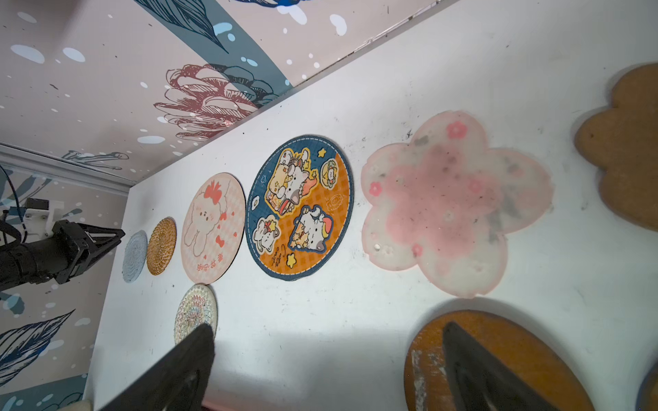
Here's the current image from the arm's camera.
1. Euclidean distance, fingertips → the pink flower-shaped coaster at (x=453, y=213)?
roughly 16.0 centimeters
